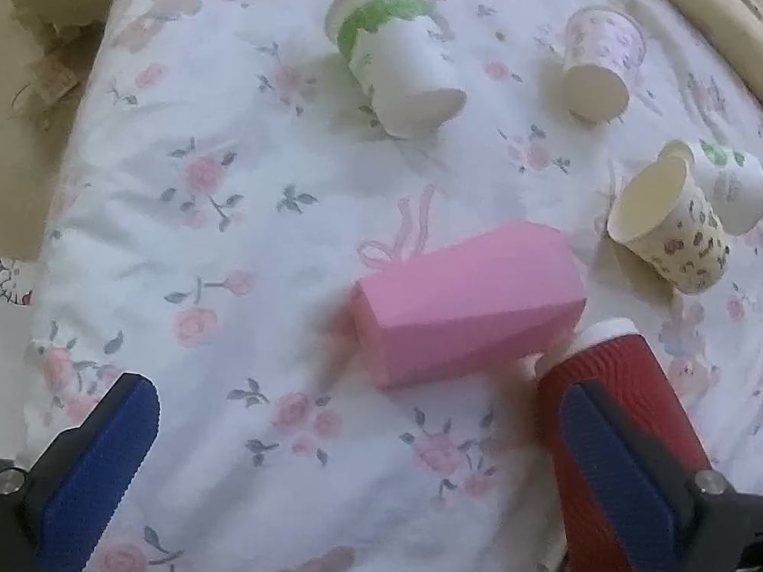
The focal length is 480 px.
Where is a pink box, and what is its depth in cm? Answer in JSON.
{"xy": [468, 313], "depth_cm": 18.6}
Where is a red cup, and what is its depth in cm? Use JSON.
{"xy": [648, 394], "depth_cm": 17.3}
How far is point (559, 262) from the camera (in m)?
0.199
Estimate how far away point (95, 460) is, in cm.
7.5
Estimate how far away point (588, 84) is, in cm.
29.1
